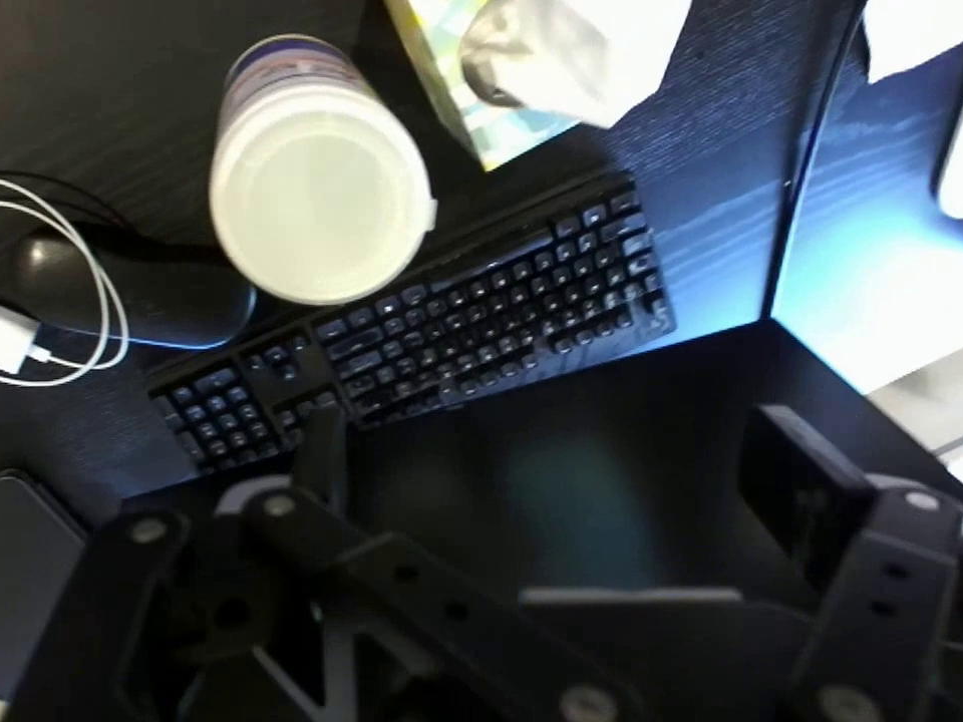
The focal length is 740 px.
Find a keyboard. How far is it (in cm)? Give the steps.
Location: (542, 302)
Opposite edges: (172, 433), (655, 248)
Size in pixels = √((655 − 172)² + (433 − 248)²) = 517 px
True size ≈ 42.1 cm
Distance from the camera = focal length × true size ÷ size in pixels = 740 × 42.1 ÷ 517 = 60.3 cm
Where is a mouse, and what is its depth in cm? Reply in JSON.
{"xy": [186, 294], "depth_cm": 54.8}
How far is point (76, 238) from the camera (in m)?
0.510
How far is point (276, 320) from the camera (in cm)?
59.4
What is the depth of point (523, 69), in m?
0.409
